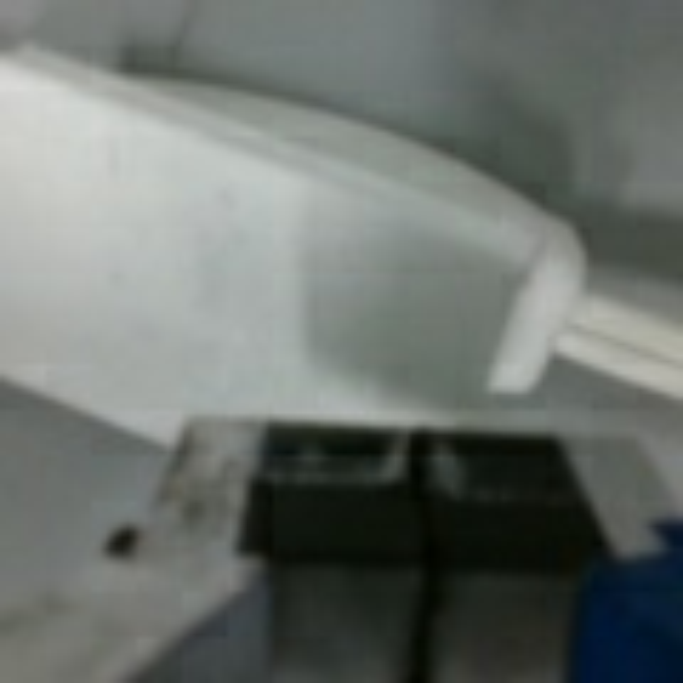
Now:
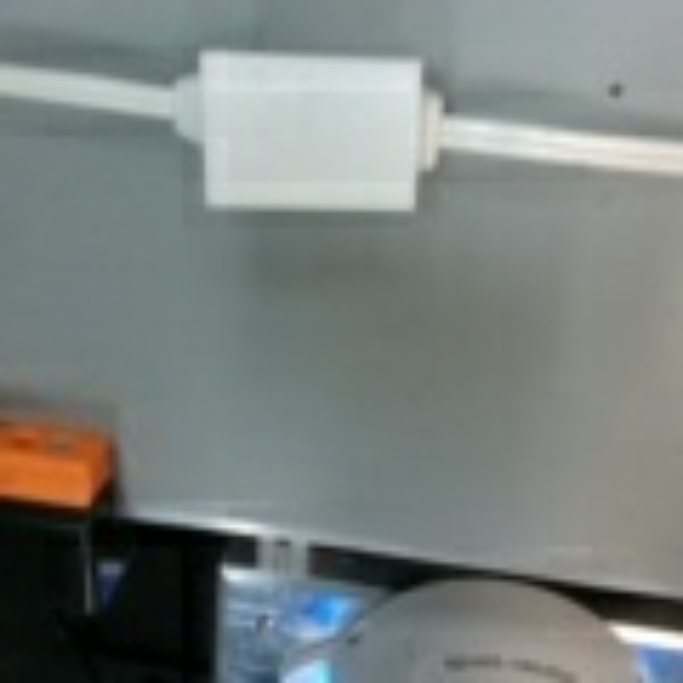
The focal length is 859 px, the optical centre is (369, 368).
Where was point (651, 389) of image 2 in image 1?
out of view
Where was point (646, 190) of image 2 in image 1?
out of view
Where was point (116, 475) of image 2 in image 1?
out of view
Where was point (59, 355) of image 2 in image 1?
out of view
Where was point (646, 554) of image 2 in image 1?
out of view
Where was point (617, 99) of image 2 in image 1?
out of view
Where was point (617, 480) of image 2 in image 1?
out of view
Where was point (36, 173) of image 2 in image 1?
out of view
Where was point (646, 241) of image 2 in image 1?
out of view
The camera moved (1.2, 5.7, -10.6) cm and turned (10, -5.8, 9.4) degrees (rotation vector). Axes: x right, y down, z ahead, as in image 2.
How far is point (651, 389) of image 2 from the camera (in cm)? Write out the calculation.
In image 1: out of view, so can't triangulate
Estimated depth ~ 21.6 cm
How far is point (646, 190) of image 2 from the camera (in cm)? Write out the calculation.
In image 1: out of view, so can't triangulate
Estimated depth ~ 19.8 cm
